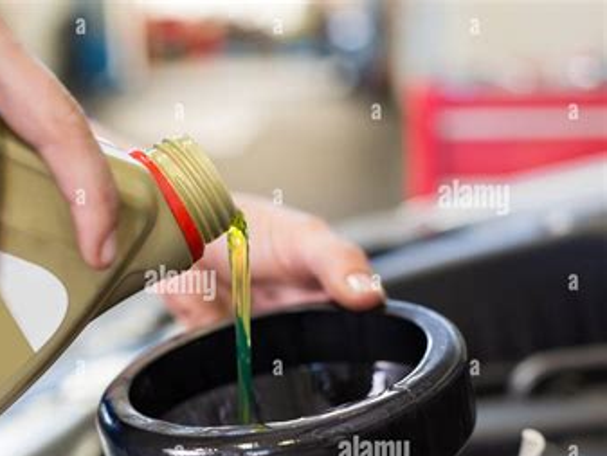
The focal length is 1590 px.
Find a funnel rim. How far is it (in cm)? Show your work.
Position in the image: (348, 417)
Edges: (99, 417), (463, 355)
Apparent size = √((463 − 99)² + (417 − 355)²) = 369 px
Real size ≈ 12.9 cm
Distance = focal length × real size / apparent size = 1590 × 12.9 / 369 = 55.6 cm
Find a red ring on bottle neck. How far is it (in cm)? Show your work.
Position in the image: (173, 206)
Edges: (139, 150), (202, 253)
Apparent size = √((202 − 139)² + (253 − 150)²) = 121 px
Real size ≈ 4.3 cm
Distance = focal length × real size / apparent size = 1590 × 4.3 / 121 = 56.5 cm
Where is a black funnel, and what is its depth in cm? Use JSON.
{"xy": [308, 442], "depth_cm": 52.4}
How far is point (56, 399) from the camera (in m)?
0.78
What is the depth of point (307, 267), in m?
0.70
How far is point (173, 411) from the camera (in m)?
0.61
